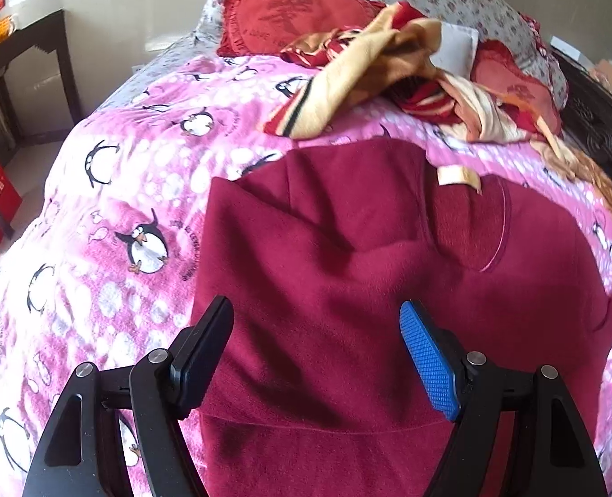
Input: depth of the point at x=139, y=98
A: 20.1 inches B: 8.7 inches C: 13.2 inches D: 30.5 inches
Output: C
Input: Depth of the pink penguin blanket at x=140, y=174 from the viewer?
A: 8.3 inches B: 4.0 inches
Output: A
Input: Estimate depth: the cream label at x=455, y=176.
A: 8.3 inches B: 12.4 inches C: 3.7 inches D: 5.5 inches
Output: A
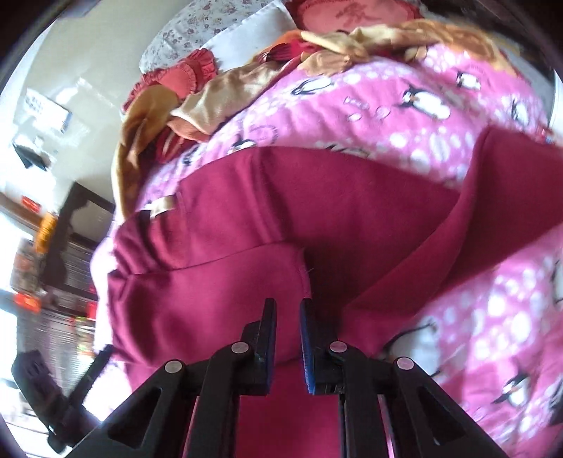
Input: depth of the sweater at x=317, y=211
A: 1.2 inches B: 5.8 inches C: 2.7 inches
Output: B
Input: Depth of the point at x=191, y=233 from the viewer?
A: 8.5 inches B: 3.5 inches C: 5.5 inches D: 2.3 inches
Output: A
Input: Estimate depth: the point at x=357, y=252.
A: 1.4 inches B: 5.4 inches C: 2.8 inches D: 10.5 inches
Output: B
